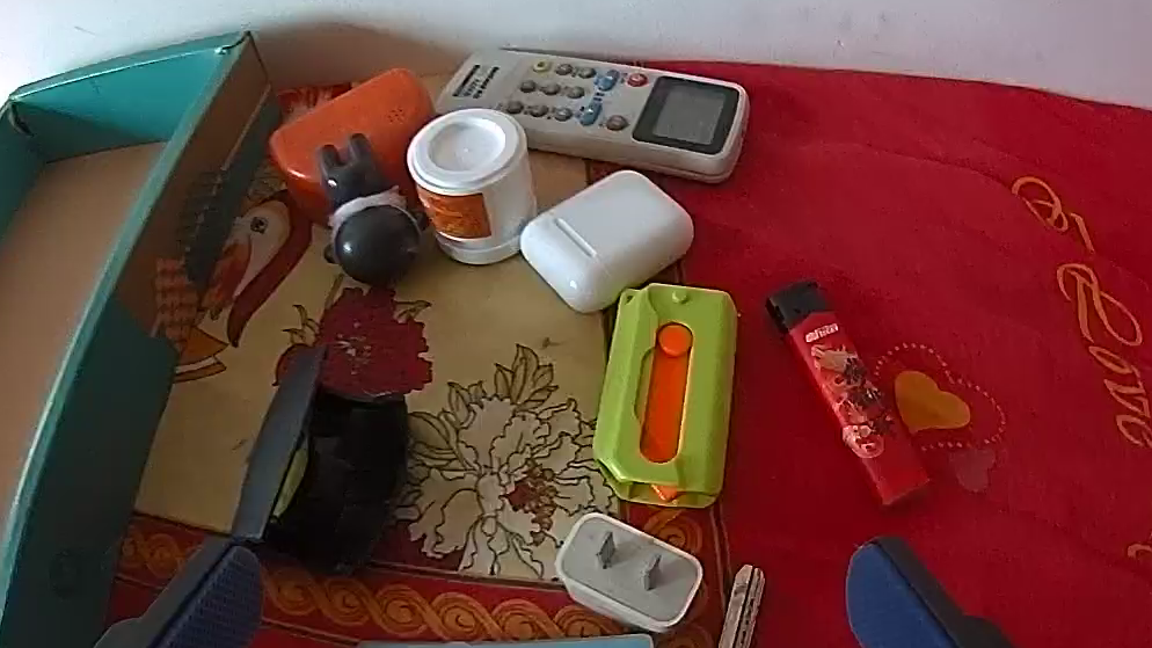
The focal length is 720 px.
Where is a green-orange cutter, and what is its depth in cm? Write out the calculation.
Position in the image: (668, 400)
Opposite edges: (603, 388), (731, 401)
Apparent size = √((731 − 603)² + (401 − 388)²) = 129 px
Real size ≈ 4.0 cm
Distance from the camera = focal length × real size / apparent size = 720 × 4.0 / 129 = 22.3 cm
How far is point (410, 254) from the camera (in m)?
0.260
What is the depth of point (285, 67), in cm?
34.1
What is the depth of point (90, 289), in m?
0.293
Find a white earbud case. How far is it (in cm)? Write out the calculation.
Position in the image: (609, 235)
Opposite edges: (542, 280), (671, 197)
Apparent size = √((671 − 542)² + (280 − 197)²) = 153 px
Real size ≈ 5.7 cm
Distance from the camera = focal length × real size / apparent size = 720 × 5.7 / 153 = 26.8 cm
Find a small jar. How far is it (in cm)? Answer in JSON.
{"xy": [471, 183], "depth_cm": 23.5}
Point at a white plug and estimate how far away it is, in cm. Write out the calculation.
Position in the image: (632, 573)
Opposite edges: (559, 544), (692, 606)
Apparent size = √((692 − 559)² + (606 − 544)²) = 147 px
Real size ≈ 3.8 cm
Distance from the camera = focal length × real size / apparent size = 720 × 3.8 / 147 = 18.6 cm
